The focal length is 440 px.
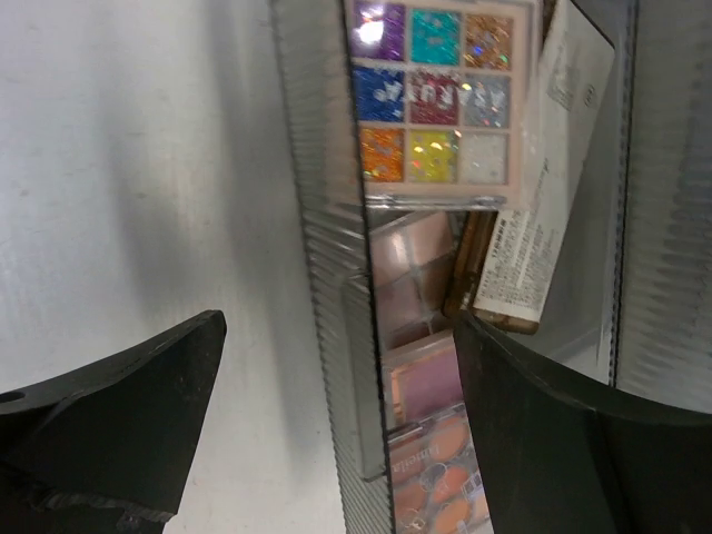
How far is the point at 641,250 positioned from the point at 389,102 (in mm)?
99

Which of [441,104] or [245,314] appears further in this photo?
[245,314]

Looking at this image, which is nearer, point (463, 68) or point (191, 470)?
point (463, 68)

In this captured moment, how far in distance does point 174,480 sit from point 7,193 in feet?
0.40

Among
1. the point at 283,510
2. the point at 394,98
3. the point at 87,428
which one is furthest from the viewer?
the point at 283,510

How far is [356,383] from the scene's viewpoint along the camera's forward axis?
0.14m

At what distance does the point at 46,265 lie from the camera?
0.17 m

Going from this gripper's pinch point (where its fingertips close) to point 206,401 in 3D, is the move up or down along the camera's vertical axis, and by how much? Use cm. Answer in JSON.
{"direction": "down", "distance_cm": 2.3}

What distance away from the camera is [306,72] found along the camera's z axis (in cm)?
13.5

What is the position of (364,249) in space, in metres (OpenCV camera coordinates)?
(0.002, -0.007, 0.122)

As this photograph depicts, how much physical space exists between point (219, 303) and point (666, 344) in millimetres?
178

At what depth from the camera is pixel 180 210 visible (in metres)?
0.18

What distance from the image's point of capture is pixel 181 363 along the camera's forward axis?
115 mm

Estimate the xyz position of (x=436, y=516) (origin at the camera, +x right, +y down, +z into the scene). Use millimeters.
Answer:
(35, 106, 188)

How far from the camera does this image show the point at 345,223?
132mm

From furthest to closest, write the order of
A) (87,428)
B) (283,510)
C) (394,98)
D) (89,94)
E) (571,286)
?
(283,510) → (571,286) → (89,94) → (394,98) → (87,428)

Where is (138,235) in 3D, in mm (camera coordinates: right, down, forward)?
(-90, -16, 178)

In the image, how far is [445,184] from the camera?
0.477ft

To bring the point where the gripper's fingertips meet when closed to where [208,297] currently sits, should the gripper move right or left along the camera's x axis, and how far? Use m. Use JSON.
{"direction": "left", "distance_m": 0.061}

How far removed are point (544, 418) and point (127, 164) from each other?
0.17 m

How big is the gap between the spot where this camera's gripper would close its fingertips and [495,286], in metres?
0.06

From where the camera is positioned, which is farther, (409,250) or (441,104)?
(409,250)

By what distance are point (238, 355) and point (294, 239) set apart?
62mm

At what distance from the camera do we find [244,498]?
0.23 meters

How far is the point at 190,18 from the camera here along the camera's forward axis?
16.8 cm

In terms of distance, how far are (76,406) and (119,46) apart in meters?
0.14

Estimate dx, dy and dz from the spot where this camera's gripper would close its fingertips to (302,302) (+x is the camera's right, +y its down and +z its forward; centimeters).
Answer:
(-2.1, -0.2, 7.2)
